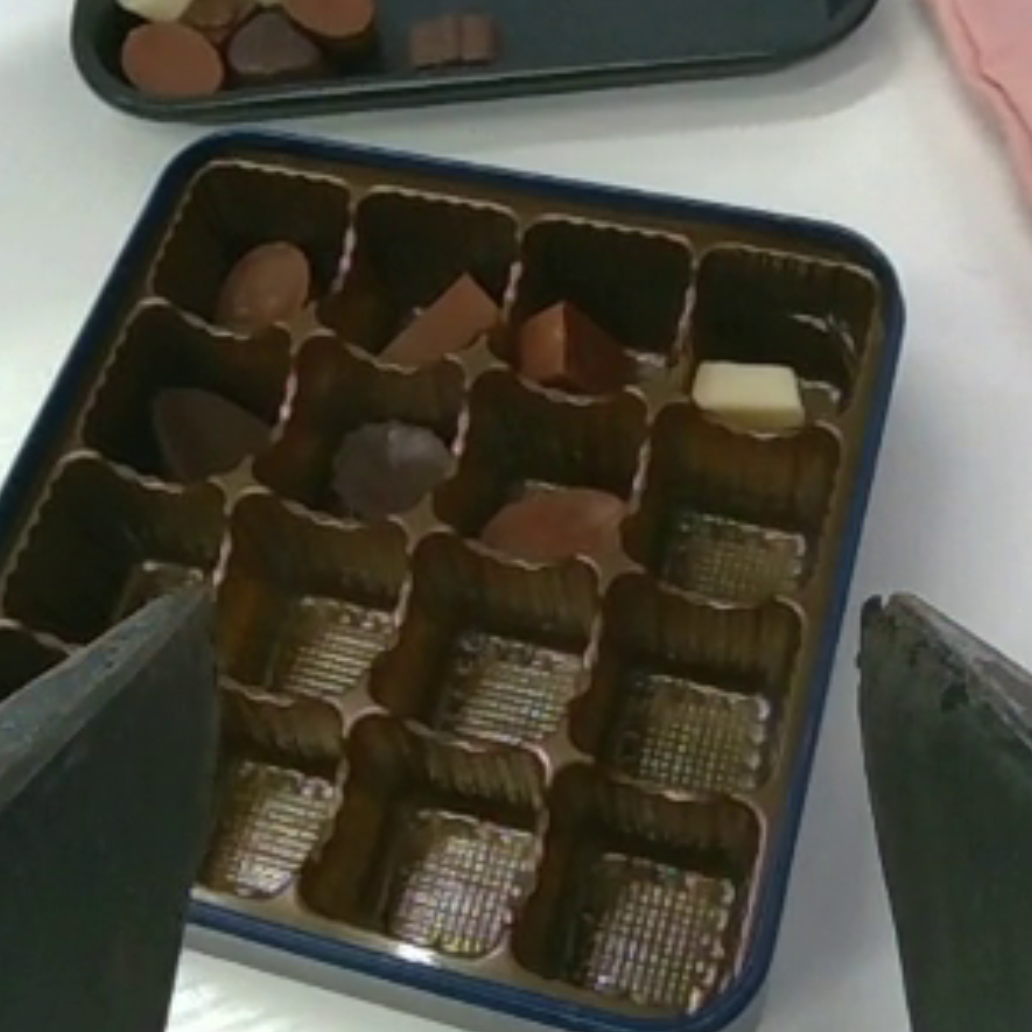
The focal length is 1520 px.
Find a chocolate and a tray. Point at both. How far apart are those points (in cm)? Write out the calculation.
Chocolate: pixel (386, 467), depth ~ 36.6 cm
Tray: pixel (509, 690), depth ~ 35.0 cm
Gap in the image plane ~ 6.0 cm
Depth gap = 36.6 - 35.0 = 1.6 cm
Total distance = sqrt(gap in the image plane**2 + depth gap**2) = sqrt(6.0**2 + 1.6**2) = 6.2 cm
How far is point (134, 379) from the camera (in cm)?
36.2
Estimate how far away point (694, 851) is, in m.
0.324
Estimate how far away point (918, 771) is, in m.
0.123
